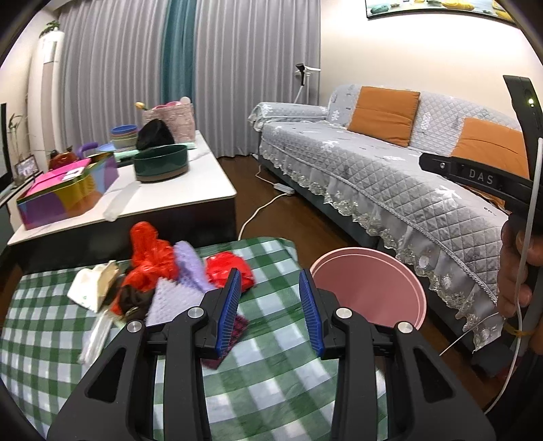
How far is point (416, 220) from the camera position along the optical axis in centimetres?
53.2

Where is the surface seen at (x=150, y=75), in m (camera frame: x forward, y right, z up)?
(1.393, -1.164, 1.403)

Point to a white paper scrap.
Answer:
(91, 281)

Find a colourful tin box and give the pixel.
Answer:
[64,193]

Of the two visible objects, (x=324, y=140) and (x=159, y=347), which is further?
(x=324, y=140)

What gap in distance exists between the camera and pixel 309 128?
1359mm

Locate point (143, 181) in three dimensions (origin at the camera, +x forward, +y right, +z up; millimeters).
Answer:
(410, -295, 91)

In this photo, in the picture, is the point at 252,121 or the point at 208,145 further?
the point at 208,145

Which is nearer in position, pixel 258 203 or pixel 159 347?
pixel 159 347

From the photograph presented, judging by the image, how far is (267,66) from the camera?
1.802m

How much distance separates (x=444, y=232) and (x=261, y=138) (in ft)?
5.029

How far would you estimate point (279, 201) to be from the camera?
1.282 meters

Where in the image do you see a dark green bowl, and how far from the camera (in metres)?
(161, 166), 0.401 metres

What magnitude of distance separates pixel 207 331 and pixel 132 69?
2337 millimetres

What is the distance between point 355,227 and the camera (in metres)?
0.822

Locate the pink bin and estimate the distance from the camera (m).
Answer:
[369,281], 0.463 m

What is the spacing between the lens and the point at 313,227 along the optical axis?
3.403 feet

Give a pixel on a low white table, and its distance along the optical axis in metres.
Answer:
(176, 196), 0.347 metres

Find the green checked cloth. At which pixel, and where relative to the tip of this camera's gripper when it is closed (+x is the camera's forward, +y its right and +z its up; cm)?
(278, 379), offset (5.8, 0.8, -14.6)

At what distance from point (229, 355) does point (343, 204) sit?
2.505 ft

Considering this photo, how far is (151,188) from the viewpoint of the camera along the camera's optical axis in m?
0.379

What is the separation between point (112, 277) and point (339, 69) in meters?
2.356

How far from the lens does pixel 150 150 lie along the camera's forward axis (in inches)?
18.61
